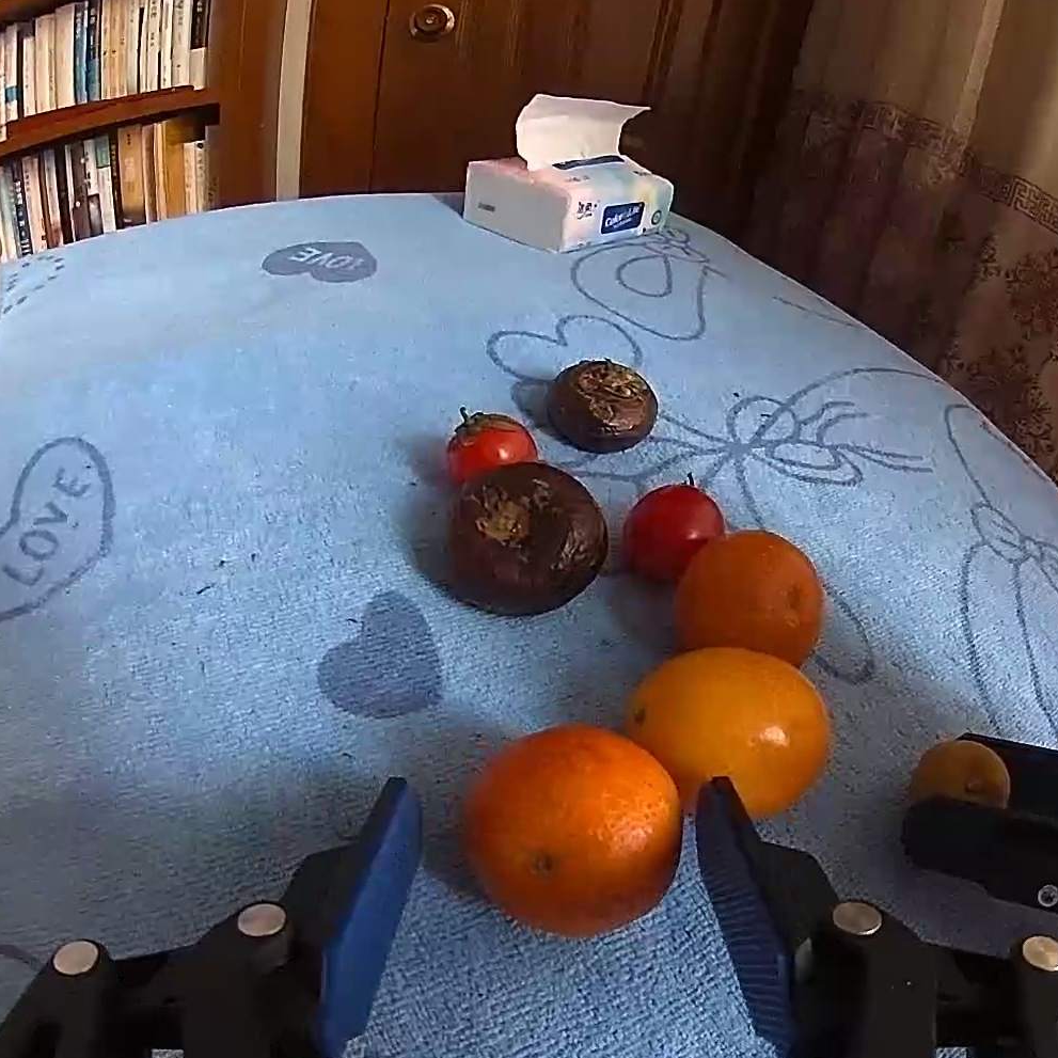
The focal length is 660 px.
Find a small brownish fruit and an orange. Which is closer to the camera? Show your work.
Small brownish fruit: pixel (527, 534), depth ≈ 16.2 cm
Orange: pixel (574, 818), depth ≈ 10.3 cm
Comparison: 10.3 < 16.2
Answer: orange
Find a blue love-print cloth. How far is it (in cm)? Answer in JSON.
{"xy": [112, 626], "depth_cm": 14.4}
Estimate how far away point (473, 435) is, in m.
0.183
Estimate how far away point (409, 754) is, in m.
0.140
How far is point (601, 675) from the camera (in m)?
0.164
